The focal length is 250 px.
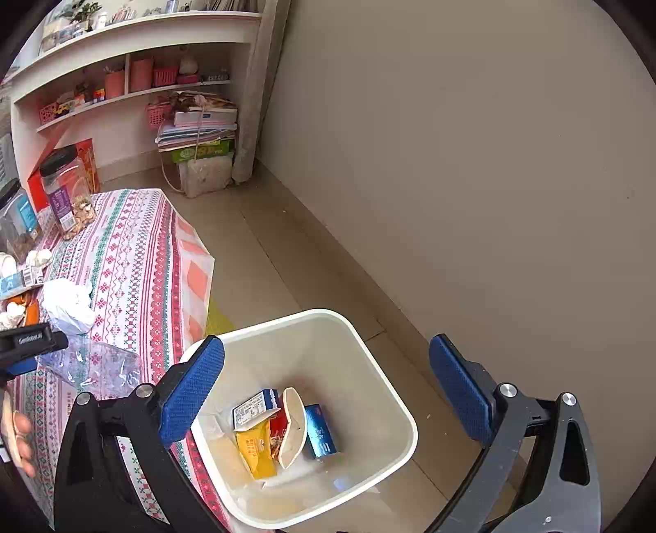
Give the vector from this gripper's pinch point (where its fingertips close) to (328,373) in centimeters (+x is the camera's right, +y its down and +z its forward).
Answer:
(-0.1, 12.9, 24.3)

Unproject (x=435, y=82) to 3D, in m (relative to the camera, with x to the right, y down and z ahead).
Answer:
(0.205, -0.356, 0.356)

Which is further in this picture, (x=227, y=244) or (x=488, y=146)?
(x=227, y=244)

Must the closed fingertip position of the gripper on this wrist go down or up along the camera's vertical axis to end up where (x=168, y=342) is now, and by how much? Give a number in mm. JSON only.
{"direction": "down", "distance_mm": 52}

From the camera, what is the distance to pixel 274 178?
0.947m

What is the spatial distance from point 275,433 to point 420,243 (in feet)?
1.538

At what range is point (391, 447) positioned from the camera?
0.810 ft

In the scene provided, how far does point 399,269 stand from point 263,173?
0.739 metres

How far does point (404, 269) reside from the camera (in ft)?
1.828

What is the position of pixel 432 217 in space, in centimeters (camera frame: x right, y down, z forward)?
(20.6, -10.0, 46.5)

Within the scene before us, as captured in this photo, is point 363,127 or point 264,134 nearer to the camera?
point 363,127

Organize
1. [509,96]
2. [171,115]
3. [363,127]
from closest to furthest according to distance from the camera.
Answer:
[509,96] → [363,127] → [171,115]

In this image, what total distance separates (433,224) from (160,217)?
0.548m

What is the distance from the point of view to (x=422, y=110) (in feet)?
1.328

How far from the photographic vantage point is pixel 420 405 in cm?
50.8

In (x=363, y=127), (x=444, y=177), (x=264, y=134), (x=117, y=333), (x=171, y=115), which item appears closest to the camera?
(x=117, y=333)

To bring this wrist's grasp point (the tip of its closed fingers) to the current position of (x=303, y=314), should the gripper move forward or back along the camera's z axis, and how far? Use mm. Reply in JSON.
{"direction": "forward", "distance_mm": 190}

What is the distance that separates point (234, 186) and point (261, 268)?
1.644 feet

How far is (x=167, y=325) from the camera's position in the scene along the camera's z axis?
261mm

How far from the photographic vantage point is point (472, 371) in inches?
2.85

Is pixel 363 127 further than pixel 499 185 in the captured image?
Yes

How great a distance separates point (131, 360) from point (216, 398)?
17.3 cm

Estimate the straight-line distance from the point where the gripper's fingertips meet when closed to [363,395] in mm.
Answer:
226

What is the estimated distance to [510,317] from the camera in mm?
365

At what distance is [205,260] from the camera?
0.451m

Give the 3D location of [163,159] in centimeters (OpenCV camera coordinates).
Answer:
(-68.0, -44.9, 81.2)

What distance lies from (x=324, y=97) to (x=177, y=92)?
59.3 cm
